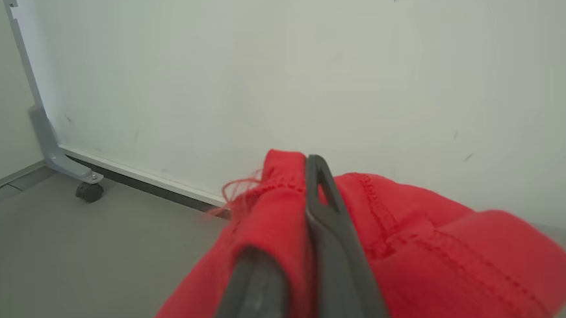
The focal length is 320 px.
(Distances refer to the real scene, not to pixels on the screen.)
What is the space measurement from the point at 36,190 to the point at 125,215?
11.64 inches

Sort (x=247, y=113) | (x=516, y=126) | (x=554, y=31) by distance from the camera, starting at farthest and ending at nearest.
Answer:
(x=247, y=113), (x=516, y=126), (x=554, y=31)

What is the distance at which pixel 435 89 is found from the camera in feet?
1.652

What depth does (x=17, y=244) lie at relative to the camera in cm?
77.9

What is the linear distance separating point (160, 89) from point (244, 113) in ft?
0.774

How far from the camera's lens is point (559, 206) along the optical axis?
1.601 ft

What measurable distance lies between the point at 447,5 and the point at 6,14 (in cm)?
98.6

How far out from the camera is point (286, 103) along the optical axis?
0.646m

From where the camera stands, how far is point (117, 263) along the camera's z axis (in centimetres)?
74.6

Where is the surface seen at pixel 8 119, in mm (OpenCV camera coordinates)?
(-705, -103, 855)

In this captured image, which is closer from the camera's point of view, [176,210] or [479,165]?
[479,165]

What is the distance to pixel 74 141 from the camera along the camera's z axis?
1.045 metres

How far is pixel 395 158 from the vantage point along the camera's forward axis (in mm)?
591

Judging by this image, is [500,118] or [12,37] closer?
[500,118]

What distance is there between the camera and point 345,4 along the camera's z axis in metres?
0.512

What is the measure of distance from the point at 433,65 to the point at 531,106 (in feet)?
0.540

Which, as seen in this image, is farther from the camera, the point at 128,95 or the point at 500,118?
the point at 128,95

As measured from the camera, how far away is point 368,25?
509 millimetres

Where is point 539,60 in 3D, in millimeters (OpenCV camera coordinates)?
(378, -146, 418)

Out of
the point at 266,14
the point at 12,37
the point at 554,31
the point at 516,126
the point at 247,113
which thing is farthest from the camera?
the point at 12,37

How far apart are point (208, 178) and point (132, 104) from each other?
10.73 inches

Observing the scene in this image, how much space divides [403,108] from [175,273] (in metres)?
0.598

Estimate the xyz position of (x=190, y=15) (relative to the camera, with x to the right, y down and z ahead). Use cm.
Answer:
(-18.7, -29.4, 65.6)
